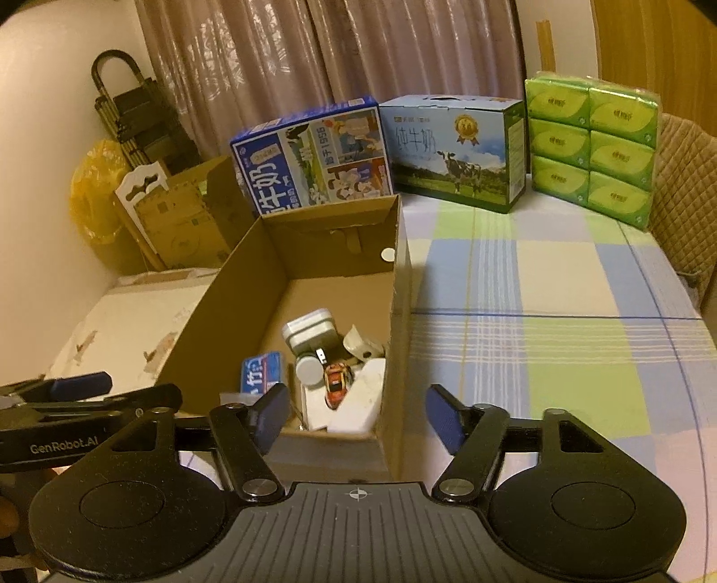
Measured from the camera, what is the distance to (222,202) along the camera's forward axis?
46.59 inches

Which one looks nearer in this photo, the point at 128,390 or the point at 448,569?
the point at 448,569

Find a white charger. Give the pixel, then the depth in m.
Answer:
[309,332], 0.382 m

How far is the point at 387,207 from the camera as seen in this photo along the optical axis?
1.423 ft

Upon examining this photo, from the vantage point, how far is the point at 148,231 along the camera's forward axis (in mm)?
1224

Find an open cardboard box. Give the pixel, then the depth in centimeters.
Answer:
(224, 292), 38.9 centimeters

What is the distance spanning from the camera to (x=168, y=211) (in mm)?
1142

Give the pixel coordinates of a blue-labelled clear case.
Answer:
(262, 375)

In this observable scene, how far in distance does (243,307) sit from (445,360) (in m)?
0.265

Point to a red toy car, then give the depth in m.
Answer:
(336, 384), 0.344 m

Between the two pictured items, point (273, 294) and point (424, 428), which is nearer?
point (424, 428)

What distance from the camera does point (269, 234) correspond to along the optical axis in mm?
494

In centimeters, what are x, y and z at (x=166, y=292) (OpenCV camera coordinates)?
(-76.4, -7.1, 119.9)

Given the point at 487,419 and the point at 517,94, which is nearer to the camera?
the point at 487,419

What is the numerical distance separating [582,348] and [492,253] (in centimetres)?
22.0

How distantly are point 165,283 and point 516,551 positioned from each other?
149.0 centimetres

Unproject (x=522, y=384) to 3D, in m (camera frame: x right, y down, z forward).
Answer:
(0.182, 0.082, 0.330)

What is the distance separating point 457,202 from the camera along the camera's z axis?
0.627 m

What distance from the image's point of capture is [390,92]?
4.299 feet

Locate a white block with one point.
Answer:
(359, 399)

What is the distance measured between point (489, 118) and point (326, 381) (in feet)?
1.567

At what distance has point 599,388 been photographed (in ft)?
0.966
